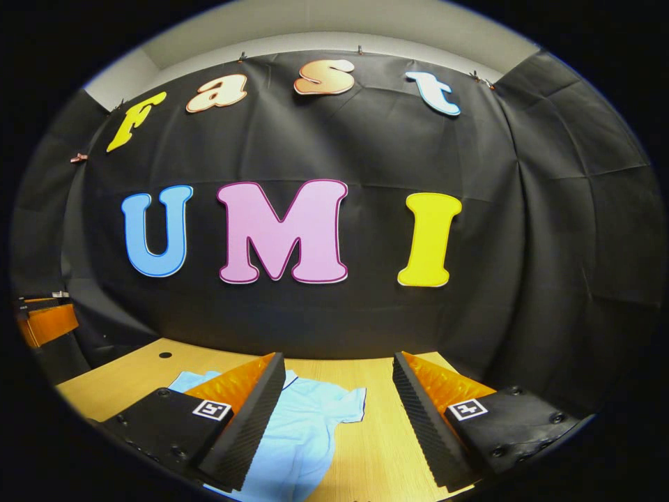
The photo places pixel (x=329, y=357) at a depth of 0.662m.
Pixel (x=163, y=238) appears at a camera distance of 0.563m.
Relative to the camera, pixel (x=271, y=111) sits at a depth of 0.576m.
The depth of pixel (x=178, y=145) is 0.541m.
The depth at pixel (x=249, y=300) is 0.601m.
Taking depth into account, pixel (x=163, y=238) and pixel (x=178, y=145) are 0.365m apart.
